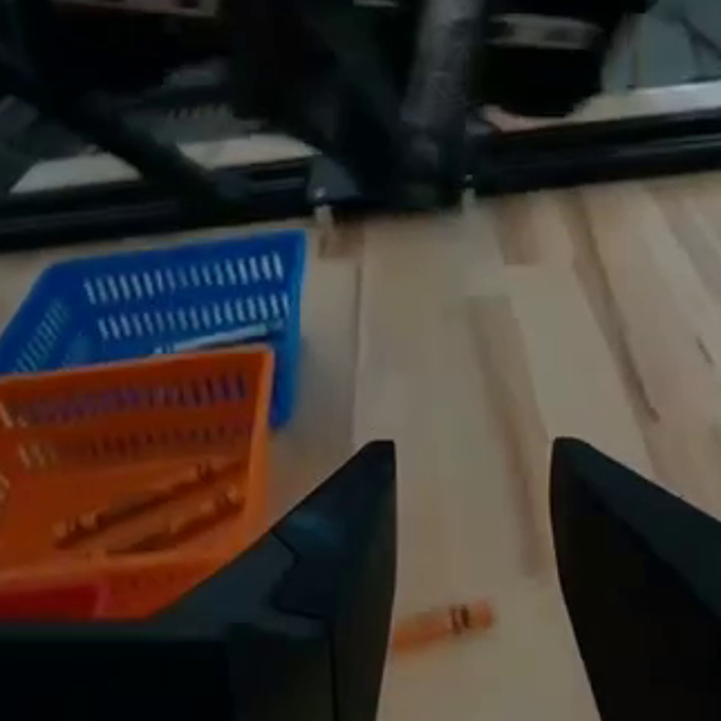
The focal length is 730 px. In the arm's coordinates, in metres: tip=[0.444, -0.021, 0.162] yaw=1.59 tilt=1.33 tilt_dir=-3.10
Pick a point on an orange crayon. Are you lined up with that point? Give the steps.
Orange crayon: at (435, 625)
Where the gripper would land if lowered vertically: below the image
Error right in the image: about -0.013 m
Error up in the image: about 0.083 m
Image right, in the arm's axes = (cos(yaw), sin(yaw)) = (cos(1.59), sin(1.59)) = (-0.019, 1.000)
Image up, in the arm's axes = (-sin(yaw), cos(yaw)) = (-1.000, -0.019)
Move = error right * image right + error up * image up = -0.013 * (-0.019, 1.000) + 0.083 * (-1.000, -0.019) = (-0.083, -0.015) m
New position = tip + move = (0.444, -0.021) + (-0.083, -0.015) = (0.361, -0.036) m
Distance to move = sqrt((-0.083)^2 + (-0.015)^2) = 0.084 m
Lined up (within 0.02 m)? 0.084 >= 0.02, so no
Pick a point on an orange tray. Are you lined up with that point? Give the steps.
Orange tray: at (52, 453)
Where the gripper would land if lowered vertically: below the image
Error right in the image: about -0.192 m
Error up in the image: about 0.177 m
Image right, in the arm's axes = (cos(yaw), sin(yaw)) = (cos(1.59), sin(1.59)) = (-0.019, 1.000)
Image up, in the arm's axes = (-sin(yaw), cos(yaw)) = (-1.000, -0.019)
Move = error right * image right + error up * image up = -0.192 * (-0.019, 1.000) + 0.177 * (-1.000, -0.019) = (-0.173, -0.195) m
New position = tip + move = (0.444, -0.021) + (-0.173, -0.195) = (0.271, -0.216) m
Distance to move = sqrt((-0.173)^2 + (-0.195)^2) = 0.261 m
Lined up (within 0.02 m)? 0.261 >= 0.02, so no
